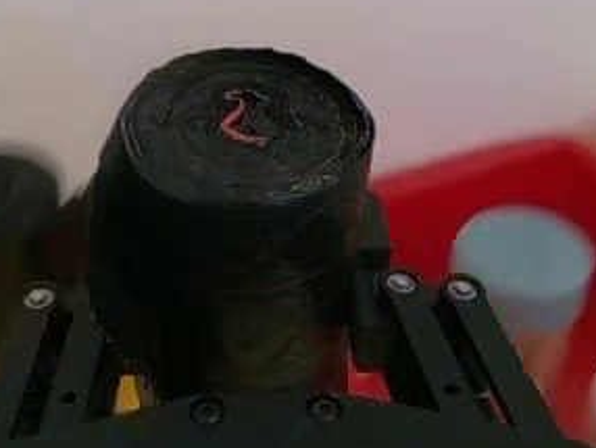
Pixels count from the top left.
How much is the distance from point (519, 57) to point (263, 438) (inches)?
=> 12.5 inches
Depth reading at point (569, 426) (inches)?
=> 14.1 inches
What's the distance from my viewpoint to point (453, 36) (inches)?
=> 14.4 inches
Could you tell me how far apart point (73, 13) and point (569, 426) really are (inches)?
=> 10.2 inches
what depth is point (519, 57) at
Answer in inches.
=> 15.3 inches
